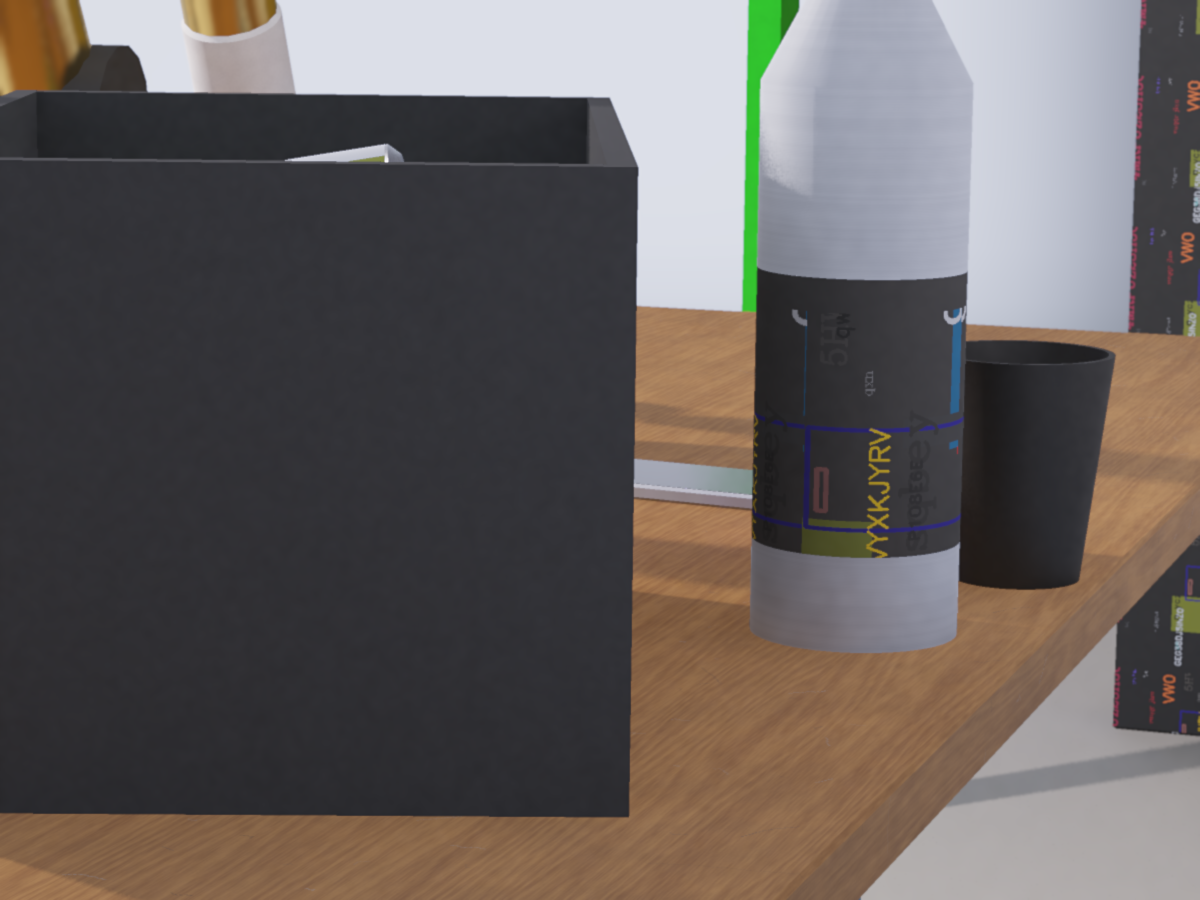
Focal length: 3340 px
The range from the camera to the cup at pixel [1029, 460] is five feet.
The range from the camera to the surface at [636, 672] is four feet.
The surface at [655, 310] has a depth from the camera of eight feet.
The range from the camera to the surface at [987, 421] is five feet.
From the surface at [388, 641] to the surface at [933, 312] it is one foot.
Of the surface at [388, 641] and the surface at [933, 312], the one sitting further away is the surface at [933, 312].
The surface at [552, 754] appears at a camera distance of four feet.
